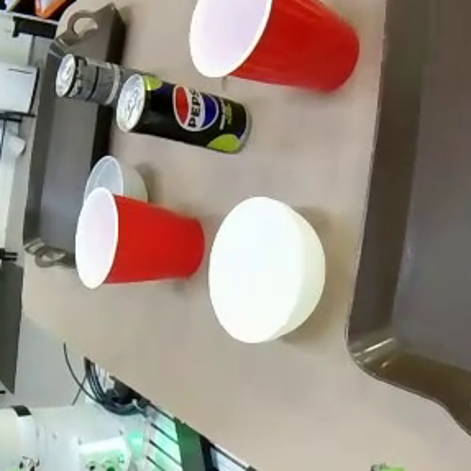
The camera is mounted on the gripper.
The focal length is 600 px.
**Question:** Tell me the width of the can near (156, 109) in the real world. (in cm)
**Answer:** About 4.7cm.

